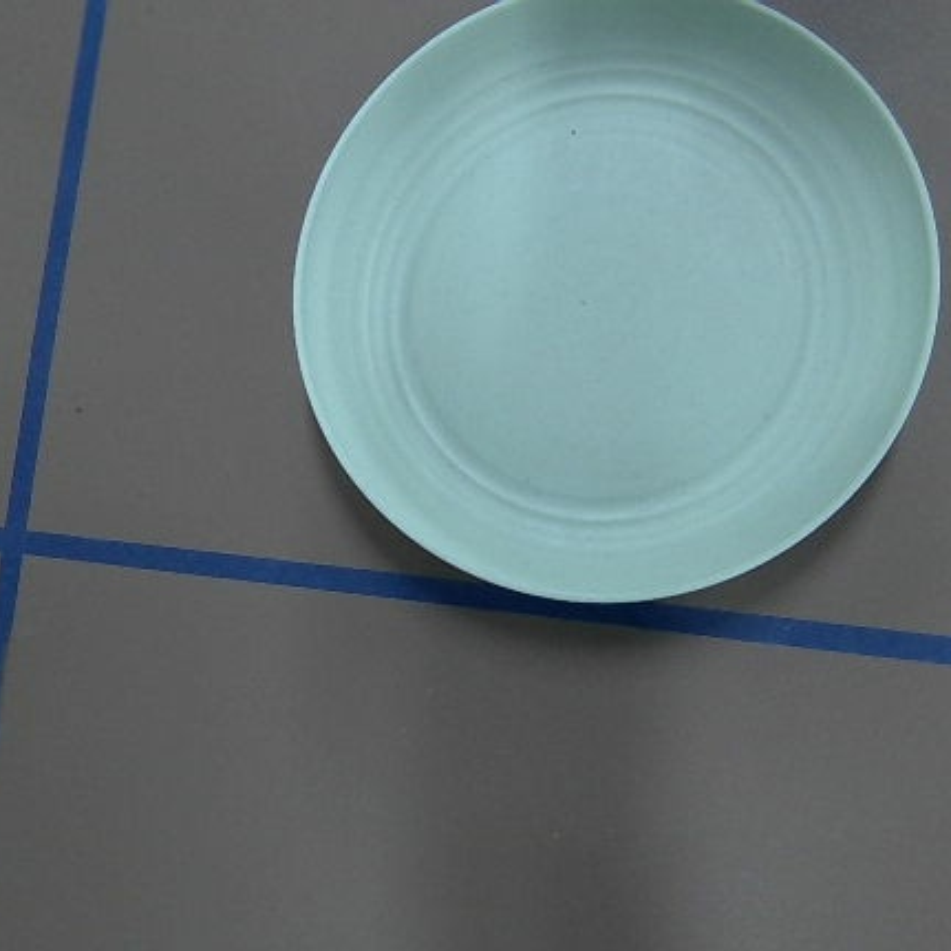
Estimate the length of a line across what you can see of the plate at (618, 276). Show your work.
Real size ≈ 23.0 cm
Edge pixels: (294, 301), (936, 301)
Apparent size = 936 - 294 = 642 px
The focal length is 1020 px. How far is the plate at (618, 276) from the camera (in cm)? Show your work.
Depth = focal length · real size / apparent size = 1020 · 23.0 / 642 = 36.5 cm
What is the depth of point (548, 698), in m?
0.39
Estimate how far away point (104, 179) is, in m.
0.44
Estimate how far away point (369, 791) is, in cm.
39.9
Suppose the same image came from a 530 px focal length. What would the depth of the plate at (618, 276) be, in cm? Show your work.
Depth = focal length · real size / apparent size = 530 · 23.0 / 642 = 19.0 cm
